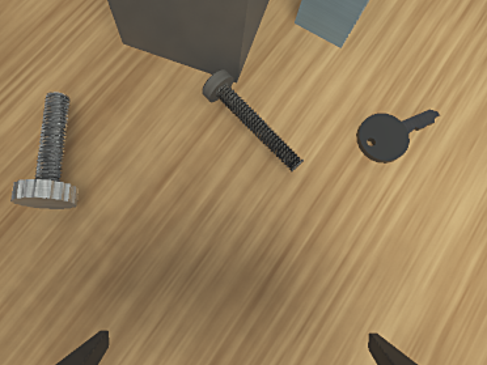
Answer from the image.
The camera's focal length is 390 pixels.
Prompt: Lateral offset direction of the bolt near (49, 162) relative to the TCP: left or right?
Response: left

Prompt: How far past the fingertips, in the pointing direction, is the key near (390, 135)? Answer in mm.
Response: 73 mm along the approach axis.

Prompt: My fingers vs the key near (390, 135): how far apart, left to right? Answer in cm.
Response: It's 7.1 cm right.

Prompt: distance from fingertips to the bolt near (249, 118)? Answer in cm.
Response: I estimate 9.3 cm.

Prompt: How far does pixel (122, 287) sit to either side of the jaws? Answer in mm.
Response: From here, 47 mm left.

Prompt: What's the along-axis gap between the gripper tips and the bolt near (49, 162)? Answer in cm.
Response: About 4.5 cm, forward only.

